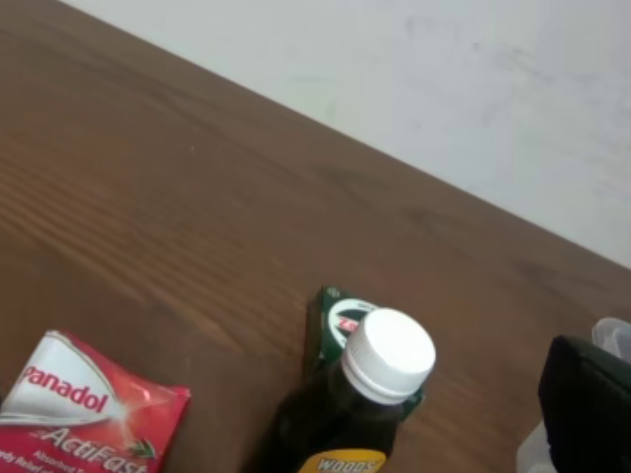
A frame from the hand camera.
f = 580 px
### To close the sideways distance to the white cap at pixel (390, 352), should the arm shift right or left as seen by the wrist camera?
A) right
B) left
A

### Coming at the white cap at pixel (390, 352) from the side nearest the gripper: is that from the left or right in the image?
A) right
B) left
B

